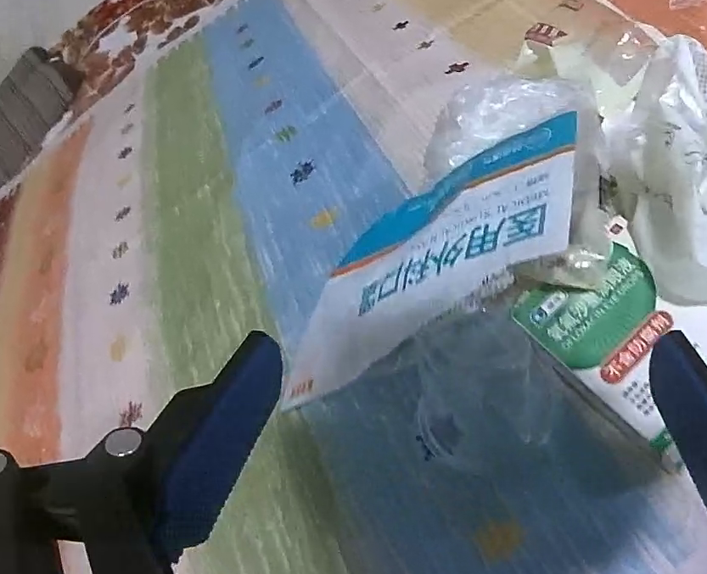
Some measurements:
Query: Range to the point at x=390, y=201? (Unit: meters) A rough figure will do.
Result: 0.33
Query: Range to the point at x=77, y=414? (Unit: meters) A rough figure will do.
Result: 0.37
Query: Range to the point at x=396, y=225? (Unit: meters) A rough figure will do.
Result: 0.23
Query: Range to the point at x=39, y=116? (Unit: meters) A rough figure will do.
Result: 0.83
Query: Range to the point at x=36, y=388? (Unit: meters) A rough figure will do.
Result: 0.42
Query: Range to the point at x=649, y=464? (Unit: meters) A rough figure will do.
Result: 0.18
